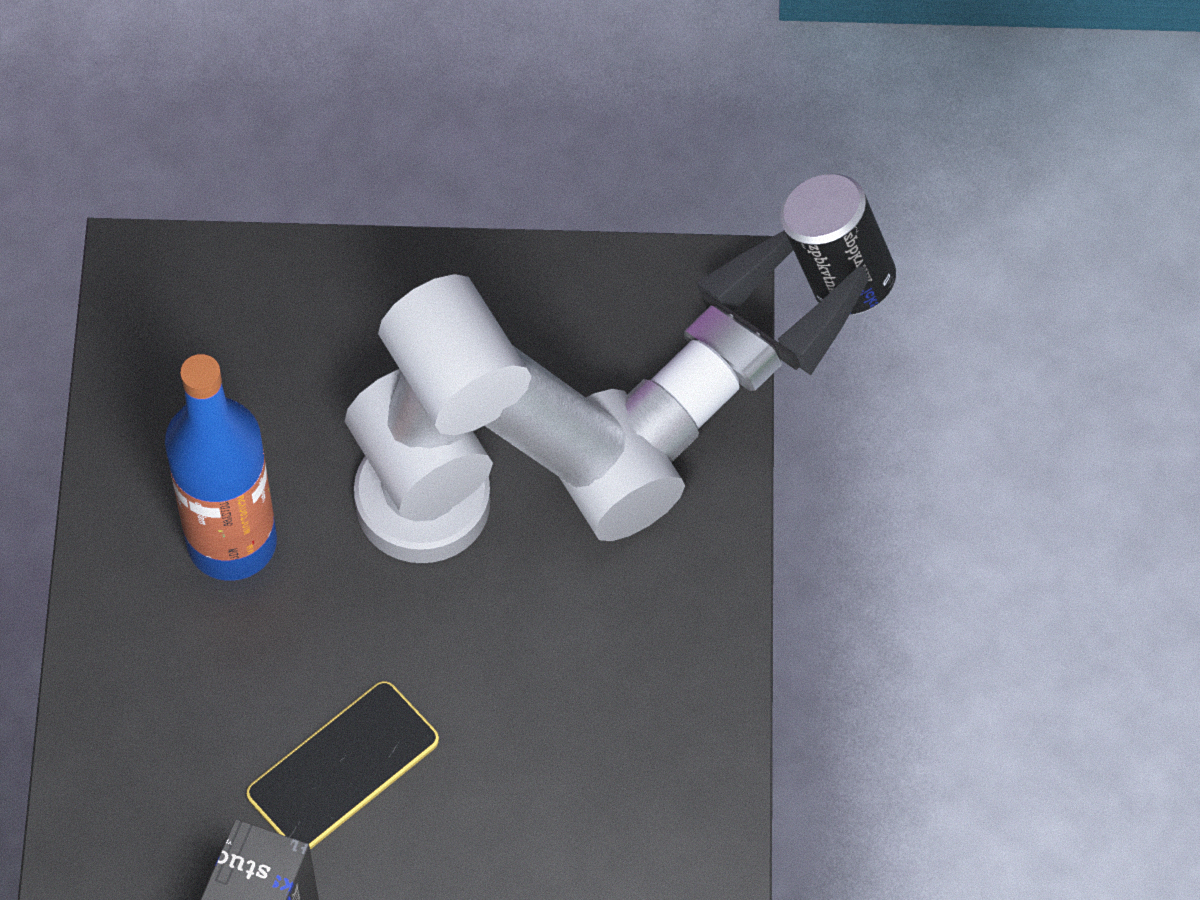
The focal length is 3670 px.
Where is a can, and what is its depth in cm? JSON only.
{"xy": [837, 238], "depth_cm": 305.3}
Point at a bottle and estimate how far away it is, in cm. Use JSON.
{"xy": [220, 477], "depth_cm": 289.7}
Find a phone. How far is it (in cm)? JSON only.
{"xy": [343, 765], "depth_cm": 298.3}
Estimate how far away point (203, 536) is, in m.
3.00
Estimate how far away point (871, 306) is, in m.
3.13
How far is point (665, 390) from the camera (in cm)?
305.1
